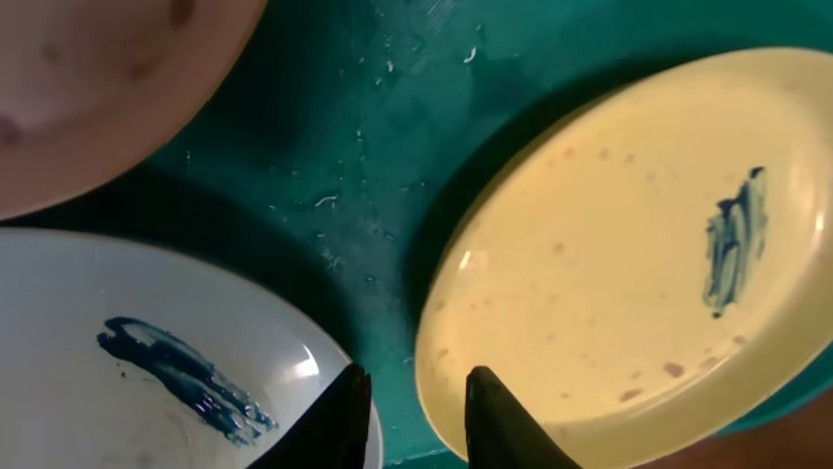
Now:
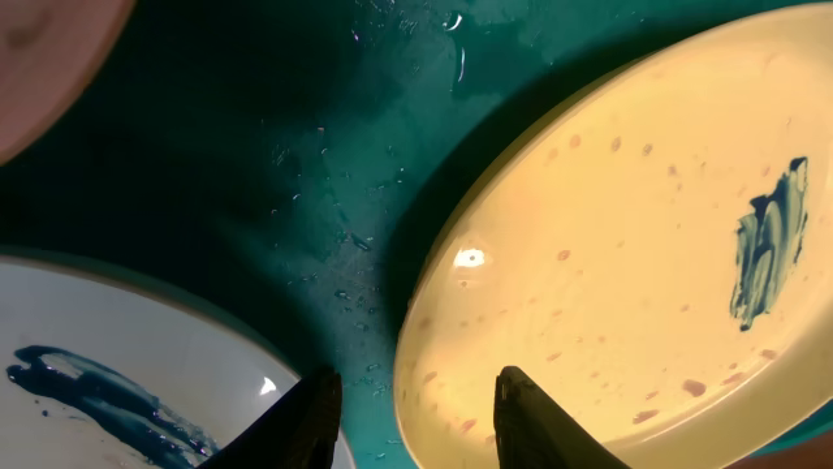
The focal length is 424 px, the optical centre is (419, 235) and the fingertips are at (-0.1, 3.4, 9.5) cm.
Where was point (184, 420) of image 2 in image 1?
[234, 385]
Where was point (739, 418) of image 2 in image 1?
[713, 397]
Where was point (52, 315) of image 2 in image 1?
[138, 292]
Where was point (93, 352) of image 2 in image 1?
[168, 325]
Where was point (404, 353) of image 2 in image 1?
[423, 332]
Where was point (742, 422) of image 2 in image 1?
[715, 400]
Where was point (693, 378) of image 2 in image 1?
[672, 360]
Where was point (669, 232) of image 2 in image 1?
[648, 230]
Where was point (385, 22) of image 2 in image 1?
[417, 56]
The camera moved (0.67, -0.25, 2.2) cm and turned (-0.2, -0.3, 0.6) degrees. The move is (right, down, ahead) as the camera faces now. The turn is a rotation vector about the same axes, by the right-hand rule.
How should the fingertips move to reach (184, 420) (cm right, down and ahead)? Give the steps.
In image 1: (234, 385)
Lens distortion: small
Corrected for the turn = (234, 385) rotated by (0.2, 0.3, -0.6) degrees = (238, 385)
Disparity in x = 238 - 184 = 54 px
Pixels from centre = 238 - 419 = -181 px
Depth = (focal length × move right - pixels from centre × move ahead) / disparity = (424 × 0.67 - (-181) × 2.2) / 54 = (284.08 - (-398.2)) / 54 = 682.28 / 54 = 12.6 cm
Right of the camera = (x - centre x) × depth / focal length = (184 - 419) × 12.6 / 424 = -7.0 cm
Down from the camera = (y - centre y) × depth / focal length = (420 - 235) × 12.6 / 424 = 5.5 cm
Offset = (right, down, depth) - fingertips = (-7.0, 5.5, 12.6) - (-0.1, 3.4, 9.5) = (-6.9, 2.1, 3.1) cm
Would closing now pinch that exact spot? no
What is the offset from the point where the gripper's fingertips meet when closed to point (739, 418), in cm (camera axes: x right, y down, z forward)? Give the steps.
In image 1: (713, 397)
Lens distortion: small
Corrected for the turn = (713, 397) rotated by (0.2, 0.3, -0.6) degrees = (718, 393)
Disparity in y = 393 - 418 = -25 px
Pixels from centre = 393 - 235 = 158 px
Depth = (focal length × move down - pixels from centre × move ahead) / disparity = (424 × (-0.25) - 158 × 2.2) / (-25) = (-106 - 347.6) / (-25) = -453.6 / (-25) = 18.1 cm
Right of the camera ≈ 13.9 cm
Down from the camera ≈ 8.0 cm
Offset = (right, down, depth) - fingertips = (13.9, 8.0, 18.1) - (-0.1, 3.4, 9.5) = (14.0, 4.6, 8.6) cm
Would closing now pinch that exact spot? no
